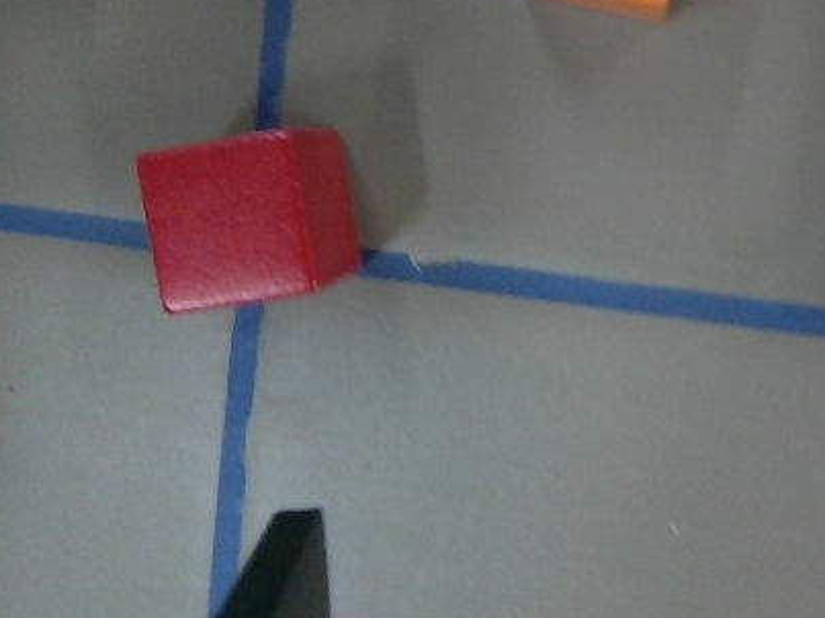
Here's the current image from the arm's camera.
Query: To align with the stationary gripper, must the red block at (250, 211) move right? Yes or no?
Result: Yes.
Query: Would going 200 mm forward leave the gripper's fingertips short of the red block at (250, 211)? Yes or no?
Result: No.
